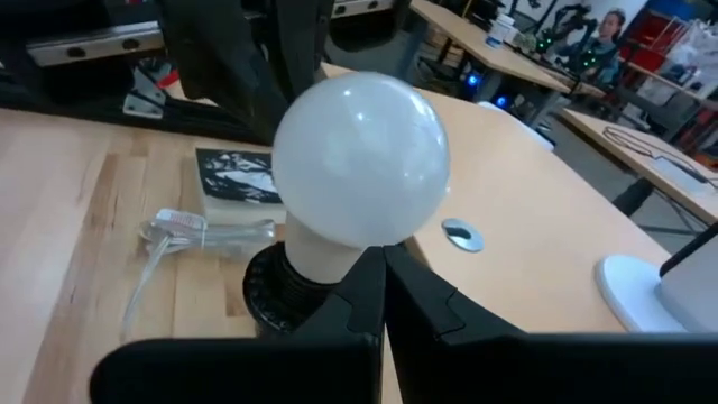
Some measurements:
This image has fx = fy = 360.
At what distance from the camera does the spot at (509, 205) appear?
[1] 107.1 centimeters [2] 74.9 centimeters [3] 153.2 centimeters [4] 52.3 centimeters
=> [2] 74.9 centimeters
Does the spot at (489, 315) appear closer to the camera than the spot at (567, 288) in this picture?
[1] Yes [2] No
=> [1] Yes
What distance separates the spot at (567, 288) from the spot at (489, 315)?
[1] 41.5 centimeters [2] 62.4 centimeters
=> [2] 62.4 centimeters
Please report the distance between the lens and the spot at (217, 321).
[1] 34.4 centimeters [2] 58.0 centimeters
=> [1] 34.4 centimeters
